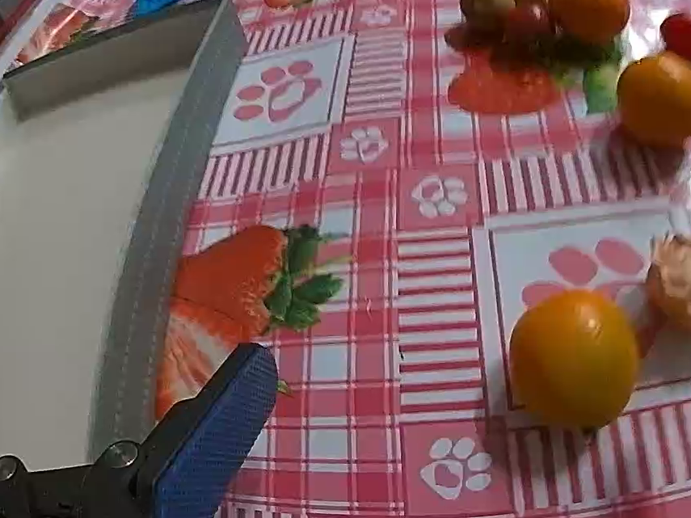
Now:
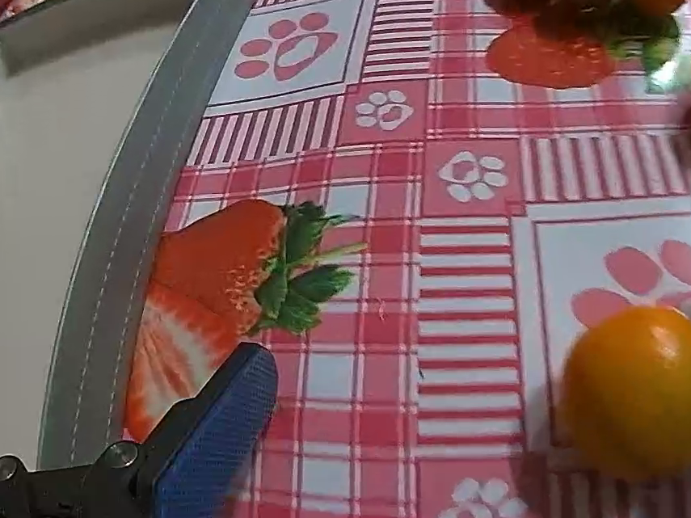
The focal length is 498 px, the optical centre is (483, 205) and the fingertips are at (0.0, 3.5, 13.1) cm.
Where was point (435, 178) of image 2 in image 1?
[408, 199]
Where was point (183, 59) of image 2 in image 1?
[189, 108]
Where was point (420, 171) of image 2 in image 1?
[395, 194]
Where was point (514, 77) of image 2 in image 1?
[472, 109]
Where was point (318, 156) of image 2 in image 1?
[310, 186]
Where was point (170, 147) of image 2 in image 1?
[183, 184]
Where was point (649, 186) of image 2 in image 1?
[587, 194]
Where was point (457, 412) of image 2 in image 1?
[431, 385]
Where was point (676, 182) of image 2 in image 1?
[611, 189]
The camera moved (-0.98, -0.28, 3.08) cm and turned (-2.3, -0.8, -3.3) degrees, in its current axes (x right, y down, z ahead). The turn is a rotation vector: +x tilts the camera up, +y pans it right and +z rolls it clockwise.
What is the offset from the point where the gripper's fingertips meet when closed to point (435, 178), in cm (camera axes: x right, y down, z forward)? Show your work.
Same point in image 1: (408, 199)
Lens distortion: small
Corrected for the turn = (408, 199) rotated by (2.3, 0.8, 3.3) degrees = (416, 175)
Disparity in x = 416 - 435 = -19 px
Pixels from centre = 416 - 483 = -67 px
Depth = (focal length × move right - pixels from centre × move ahead) / disparity = (498 × (-0.98) - (-67) × 3.08) / (-19) = (-488.04 - (-206.36)) / (-19) = -281.68 / (-19) = 14.8 cm
Right of the camera = (x - centre x) × depth / focal length = (435 - 483) × 14.8 / 498 = -1.4 cm
Down from the camera = (y - centre y) × depth / focal length = (178 - 205) × 14.8 / 498 = -0.8 cm
Offset = (right, down, depth) - fingertips = (-1.4, -0.8, 14.8) - (0.0, 3.5, 13.1) = (-1.4, -4.3, 1.7) cm
Would closing now pinch that exact spot? no
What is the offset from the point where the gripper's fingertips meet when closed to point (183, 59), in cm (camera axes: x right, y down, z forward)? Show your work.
Same point in image 1: (189, 108)
Lens distortion: too large to triangulate
Depth by eye ≈ 15.1 cm
Right of the camera ≈ -10.9 cm
Down from the camera ≈ -5.3 cm
Offset = (right, down, depth) - fingertips = (-10.9, -5.3, 15.1) - (0.0, 3.5, 13.1) = (-10.9, -8.8, 2.0) cm
Would closing now pinch that exact spot? no
